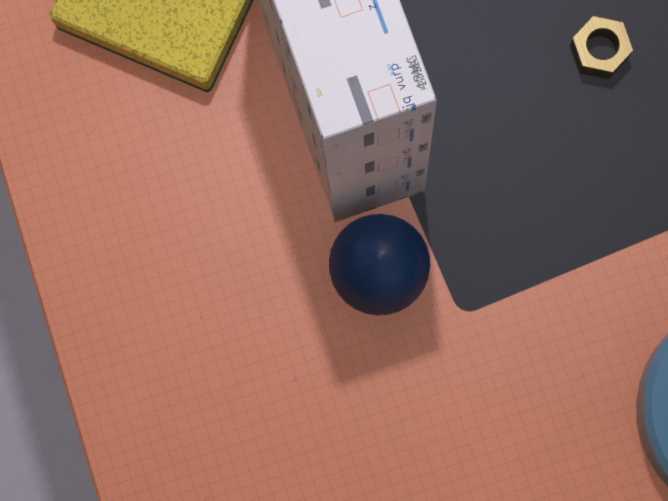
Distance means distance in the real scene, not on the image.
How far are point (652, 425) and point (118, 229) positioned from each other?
1.116 feet

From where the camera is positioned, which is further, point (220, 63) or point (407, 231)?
point (220, 63)

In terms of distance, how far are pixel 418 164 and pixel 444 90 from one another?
0.353ft

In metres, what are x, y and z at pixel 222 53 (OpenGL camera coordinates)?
(-0.068, 0.121, -0.975)

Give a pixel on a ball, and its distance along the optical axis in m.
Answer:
(379, 264), 0.908 m

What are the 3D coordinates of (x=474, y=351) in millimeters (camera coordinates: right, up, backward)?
(85, -61, -958)

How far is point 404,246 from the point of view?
913 millimetres

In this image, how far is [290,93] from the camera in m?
0.97

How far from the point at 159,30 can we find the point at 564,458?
35.5 centimetres

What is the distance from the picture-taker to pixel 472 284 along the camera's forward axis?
37.97 inches

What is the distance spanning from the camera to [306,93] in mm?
770

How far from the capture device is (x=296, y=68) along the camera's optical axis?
789mm

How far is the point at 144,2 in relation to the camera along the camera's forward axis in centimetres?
97.5

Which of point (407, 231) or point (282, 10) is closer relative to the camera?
point (282, 10)

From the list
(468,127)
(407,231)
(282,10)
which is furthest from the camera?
(468,127)

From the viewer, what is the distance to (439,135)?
98.1 centimetres

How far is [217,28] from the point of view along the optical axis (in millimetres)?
971

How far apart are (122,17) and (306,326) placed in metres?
0.22
